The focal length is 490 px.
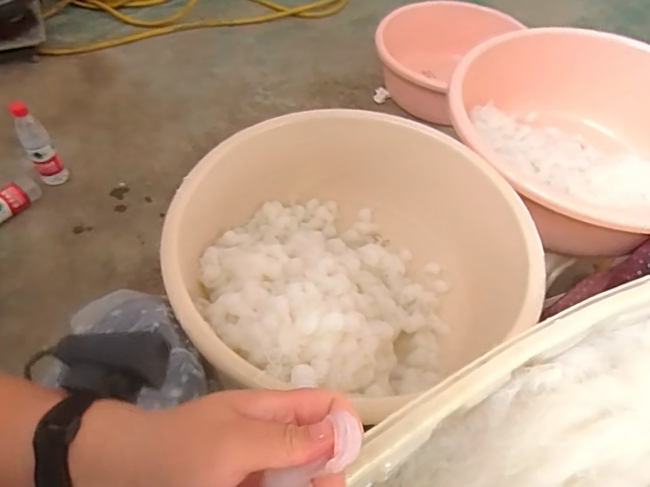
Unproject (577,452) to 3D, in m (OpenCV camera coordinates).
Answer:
(0.253, 0.210, 0.502)

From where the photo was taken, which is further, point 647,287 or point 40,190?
point 40,190

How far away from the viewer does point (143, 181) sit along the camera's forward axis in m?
1.24

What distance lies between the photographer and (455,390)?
48.7cm

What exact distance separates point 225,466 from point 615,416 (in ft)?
1.49

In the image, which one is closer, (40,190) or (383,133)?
(383,133)

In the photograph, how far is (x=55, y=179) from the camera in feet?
3.91

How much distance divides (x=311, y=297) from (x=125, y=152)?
0.94 m

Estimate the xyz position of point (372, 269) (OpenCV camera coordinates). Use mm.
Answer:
(70, 38, 727)

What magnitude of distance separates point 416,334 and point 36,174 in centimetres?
100.4

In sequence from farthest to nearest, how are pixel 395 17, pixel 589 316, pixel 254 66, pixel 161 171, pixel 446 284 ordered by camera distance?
pixel 254 66 > pixel 395 17 > pixel 161 171 > pixel 446 284 > pixel 589 316

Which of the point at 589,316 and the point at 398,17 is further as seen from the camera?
the point at 398,17

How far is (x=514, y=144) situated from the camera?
88.9cm

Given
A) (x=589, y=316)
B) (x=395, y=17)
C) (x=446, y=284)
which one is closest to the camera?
(x=589, y=316)

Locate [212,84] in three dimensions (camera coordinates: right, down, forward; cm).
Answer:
(-34.2, -48.5, 148.9)

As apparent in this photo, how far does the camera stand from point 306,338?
529 millimetres

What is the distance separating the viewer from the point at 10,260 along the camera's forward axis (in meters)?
1.06

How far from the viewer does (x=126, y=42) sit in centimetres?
162.1

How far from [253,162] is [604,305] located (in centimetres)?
49.8

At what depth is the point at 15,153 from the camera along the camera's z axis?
1.22 meters

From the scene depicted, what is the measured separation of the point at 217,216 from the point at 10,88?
114.2 cm

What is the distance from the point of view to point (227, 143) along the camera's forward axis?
0.70 m

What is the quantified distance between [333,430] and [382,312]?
41.9 cm
